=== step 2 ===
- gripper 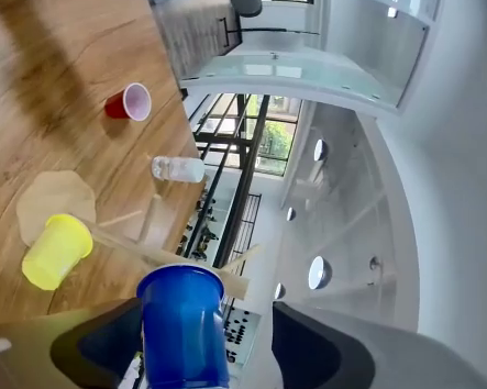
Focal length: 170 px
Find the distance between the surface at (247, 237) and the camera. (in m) 6.90 m.
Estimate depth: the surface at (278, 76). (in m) 1.56 m.
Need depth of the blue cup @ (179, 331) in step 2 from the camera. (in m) 0.06 m.
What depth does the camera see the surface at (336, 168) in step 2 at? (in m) 4.96 m.
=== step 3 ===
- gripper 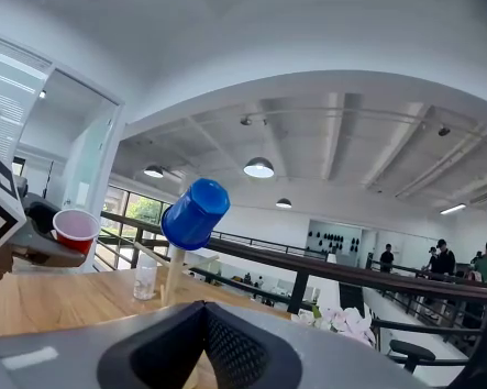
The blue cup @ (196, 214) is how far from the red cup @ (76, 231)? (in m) 0.22 m.
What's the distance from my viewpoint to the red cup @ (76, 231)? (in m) 0.17 m.
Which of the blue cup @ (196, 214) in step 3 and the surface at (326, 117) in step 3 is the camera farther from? The surface at (326, 117) in step 3.
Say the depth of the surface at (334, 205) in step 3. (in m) 6.02 m.
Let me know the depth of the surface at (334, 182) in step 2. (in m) 5.17 m.
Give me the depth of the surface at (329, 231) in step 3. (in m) 6.78 m.
